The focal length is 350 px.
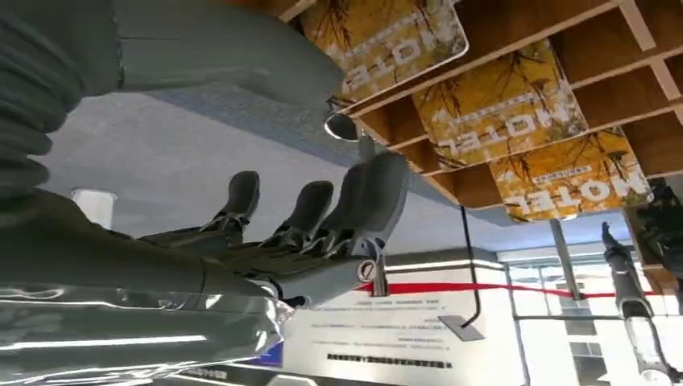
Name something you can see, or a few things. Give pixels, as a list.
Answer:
- wooden box (636, 76)
- white sign board (387, 333)
- yellow cards (501, 105)

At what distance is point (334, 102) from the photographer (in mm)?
147
